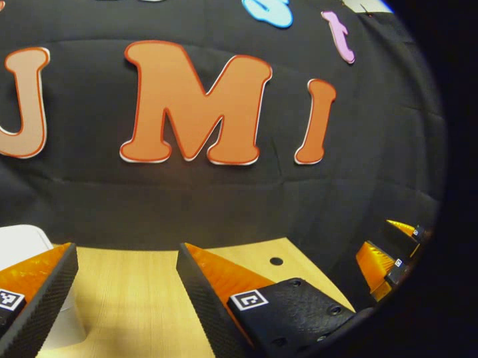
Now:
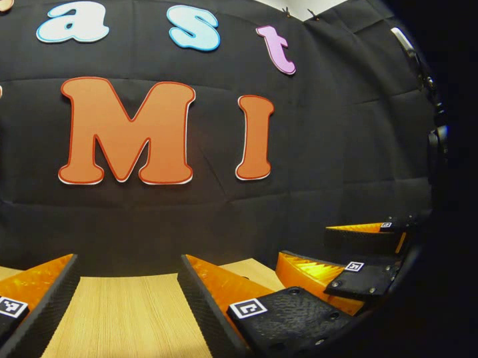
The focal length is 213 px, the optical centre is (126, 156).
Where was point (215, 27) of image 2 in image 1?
[286, 4]
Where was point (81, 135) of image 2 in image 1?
[149, 107]
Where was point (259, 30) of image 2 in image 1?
[323, 14]
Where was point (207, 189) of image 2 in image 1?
[267, 171]
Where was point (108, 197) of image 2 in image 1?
[172, 176]
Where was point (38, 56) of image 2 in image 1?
[89, 14]
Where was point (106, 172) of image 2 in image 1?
[173, 149]
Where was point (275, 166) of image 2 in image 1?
[327, 152]
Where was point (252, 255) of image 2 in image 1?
[289, 237]
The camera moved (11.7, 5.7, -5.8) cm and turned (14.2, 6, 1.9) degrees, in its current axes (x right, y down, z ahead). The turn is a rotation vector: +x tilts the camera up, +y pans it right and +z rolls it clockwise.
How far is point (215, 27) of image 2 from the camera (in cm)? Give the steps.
In image 1: (286, 4)
Lens distortion: too large to triangulate
Estimated depth ≈ 55.1 cm
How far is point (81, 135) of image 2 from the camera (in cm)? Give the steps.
In image 1: (149, 107)
Lens distortion: too large to triangulate
Estimated depth ≈ 54.7 cm
